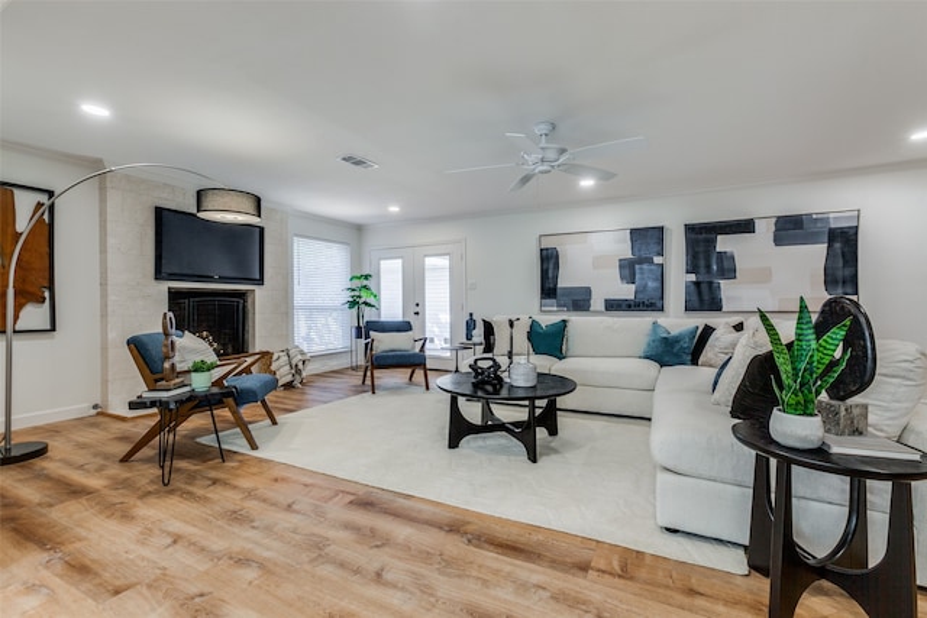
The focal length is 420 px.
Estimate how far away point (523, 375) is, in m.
3.100
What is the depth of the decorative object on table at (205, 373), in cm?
284.4
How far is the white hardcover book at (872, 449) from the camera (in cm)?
128.0
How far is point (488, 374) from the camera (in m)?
3.281
